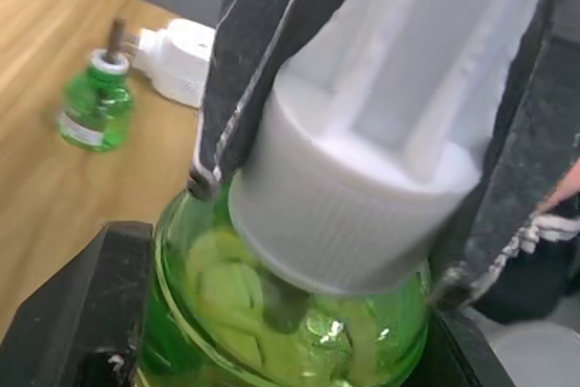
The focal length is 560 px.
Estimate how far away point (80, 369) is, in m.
0.063
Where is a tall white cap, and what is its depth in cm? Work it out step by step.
Position in the image: (378, 121)
Edge pixels: (304, 47), (492, 125)
Size in the image = sqrt((492 - 304)**2 + (125 - 47)**2) = 204 px
Physical size ~ 2.2 cm
Depth = focal length * physical size / size in the image = 560 * 2.2 / 204 = 6.0 cm
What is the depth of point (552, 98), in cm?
6.5
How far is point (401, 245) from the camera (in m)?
0.060
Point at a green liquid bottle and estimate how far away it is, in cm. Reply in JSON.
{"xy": [226, 356], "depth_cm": 7.0}
